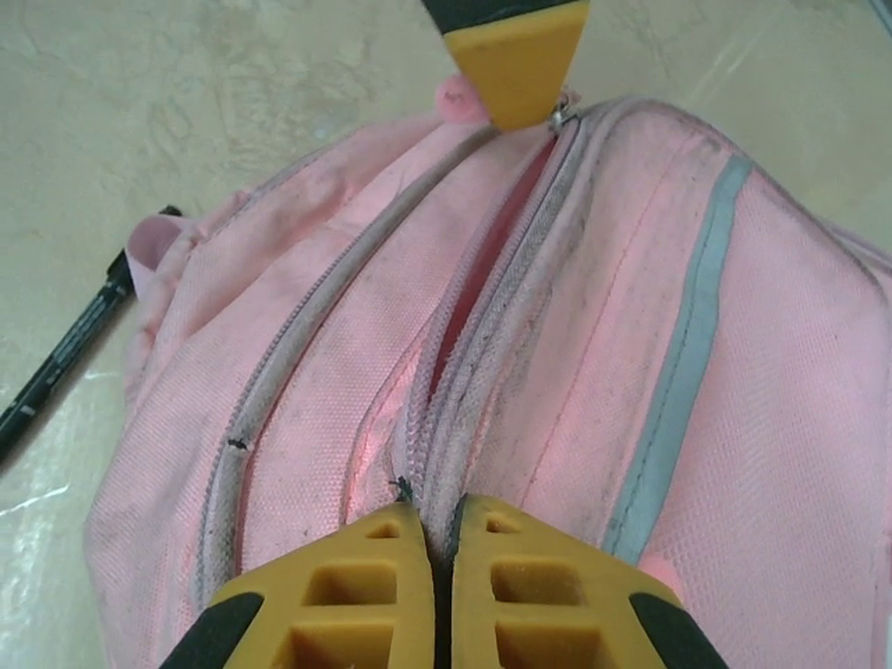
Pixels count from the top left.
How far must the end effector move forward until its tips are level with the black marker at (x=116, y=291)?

15.0 centimetres

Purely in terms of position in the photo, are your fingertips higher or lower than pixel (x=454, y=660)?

higher

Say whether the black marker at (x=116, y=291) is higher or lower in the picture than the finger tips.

higher

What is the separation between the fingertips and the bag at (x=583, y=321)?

6.8 centimetres

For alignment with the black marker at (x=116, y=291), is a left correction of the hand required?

yep

